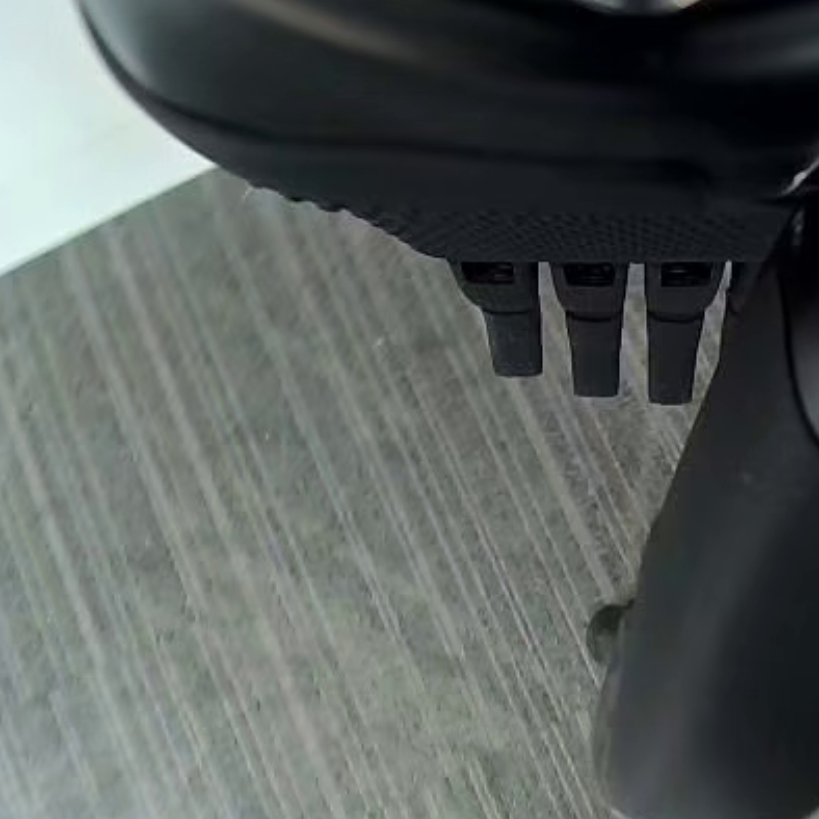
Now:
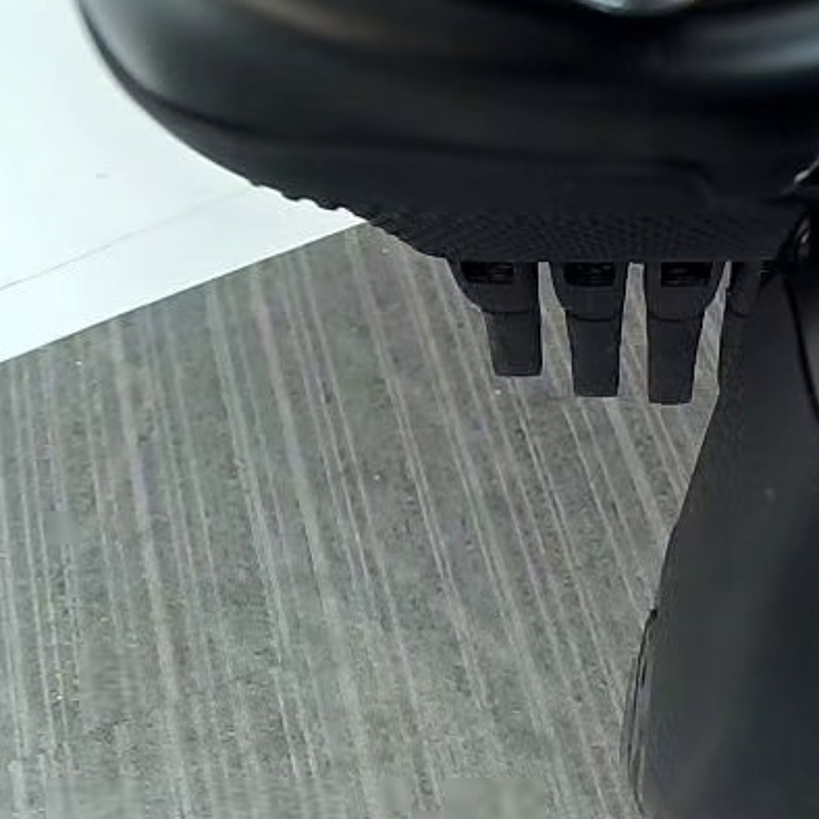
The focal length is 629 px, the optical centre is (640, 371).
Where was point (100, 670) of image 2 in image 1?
[25, 644]
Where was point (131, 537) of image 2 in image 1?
[31, 515]
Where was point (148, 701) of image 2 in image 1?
[77, 668]
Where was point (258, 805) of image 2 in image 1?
[198, 747]
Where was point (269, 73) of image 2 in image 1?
on the gripper
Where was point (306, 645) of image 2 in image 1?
[222, 601]
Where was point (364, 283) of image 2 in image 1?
[228, 236]
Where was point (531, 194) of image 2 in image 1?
on the gripper
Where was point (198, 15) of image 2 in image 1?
on the gripper
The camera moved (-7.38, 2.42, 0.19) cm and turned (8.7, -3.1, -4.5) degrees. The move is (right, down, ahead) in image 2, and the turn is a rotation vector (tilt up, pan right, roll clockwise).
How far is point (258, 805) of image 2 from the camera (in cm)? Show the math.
Same point in image 1: (198, 747)
Lens distortion: small
Corrected for the turn = (198, 747) rotated by (-8.7, 3.1, 4.5) degrees = (171, 833)
Disparity in x = 171 - 258 = -87 px
Pixels from centre = 171 - 640 = -469 px
Depth = (focal length · move right - pixels from centre · move ahead) / disparity = (629 · (-7.38) - (-469) · 0.19) / (-87) = (-4642.02 - (-89.11)) / (-87) = -4552.91 / (-87) = 52.3 cm
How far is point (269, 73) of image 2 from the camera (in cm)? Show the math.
Same point in image 1: it moves with the camera, so can't triangulate
Depth by eye ≈ 5.2 cm
